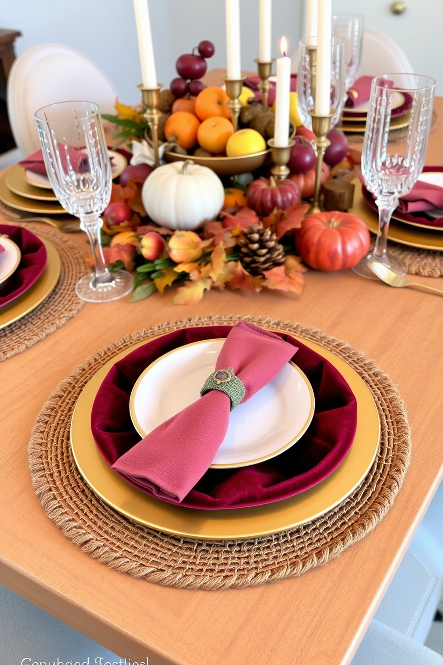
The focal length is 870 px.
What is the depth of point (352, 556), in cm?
76.3
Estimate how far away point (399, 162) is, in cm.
109.4
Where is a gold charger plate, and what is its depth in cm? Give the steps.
Pixel: (232, 516)
Edge pixels: (86, 482), (370, 466)
Span in the image = √((370 - 86)² + (482 - 466)²) = 284 px
Actual span ≈ 26.1 cm
Depth = focal length × actual span / span in the image = 870 × 26.1 / 284 = 80.0 cm
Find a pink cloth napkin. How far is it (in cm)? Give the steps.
Pixel: (204, 418)
Edge pixels: (144, 486), (274, 334)
Span in the image = √((274 - 144)² + (486 - 334)²) = 200 px
Actual span ≈ 18.5 cm
Depth = focal length × actual span / span in the image = 870 × 18.5 / 200 = 80.5 cm
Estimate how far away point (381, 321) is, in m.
1.059
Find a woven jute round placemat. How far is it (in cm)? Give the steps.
Pixel: (212, 555)
Edge pixels: (39, 497), (400, 481)
Span in the image = √((400 - 39)² + (497 - 481)²) = 361 px
Actual span ≈ 33.1 cm
Depth = focal length × actual span / span in the image = 870 × 33.1 / 361 = 79.8 cm
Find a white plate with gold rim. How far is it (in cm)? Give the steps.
Pixel: (245, 422)
Edge pixels: (136, 381), (307, 426)
Span in the image = √((307 - 136)² + (426 - 381)²) = 177 px
Actual span ≈ 18.0 cm
Depth = focal length × actual span / span in the image = 870 × 18.0 / 177 = 88.5 cm
